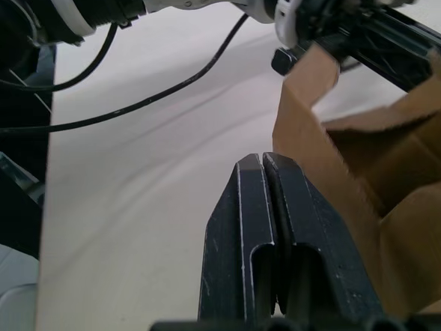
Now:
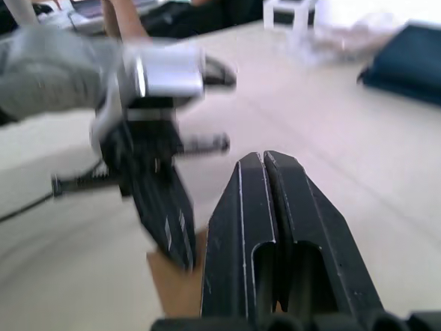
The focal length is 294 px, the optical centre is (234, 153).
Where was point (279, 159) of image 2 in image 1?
on the gripper
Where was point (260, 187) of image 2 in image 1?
on the gripper
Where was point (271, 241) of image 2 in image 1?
on the gripper
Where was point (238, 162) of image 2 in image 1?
on the gripper
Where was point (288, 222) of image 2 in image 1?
on the gripper
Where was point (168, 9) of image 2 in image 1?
out of view
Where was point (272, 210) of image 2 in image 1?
on the gripper
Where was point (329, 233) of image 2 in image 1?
on the gripper
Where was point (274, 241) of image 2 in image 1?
on the gripper
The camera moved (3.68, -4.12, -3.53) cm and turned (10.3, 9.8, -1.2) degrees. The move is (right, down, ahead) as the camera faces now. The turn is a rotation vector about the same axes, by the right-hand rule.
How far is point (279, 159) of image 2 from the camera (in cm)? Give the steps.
Same point in image 1: it moves with the camera, so can't triangulate
Depth by eye ≈ 8.3 cm
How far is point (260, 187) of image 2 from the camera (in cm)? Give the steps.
Same point in image 1: it moves with the camera, so can't triangulate
Depth by eye ≈ 7.2 cm
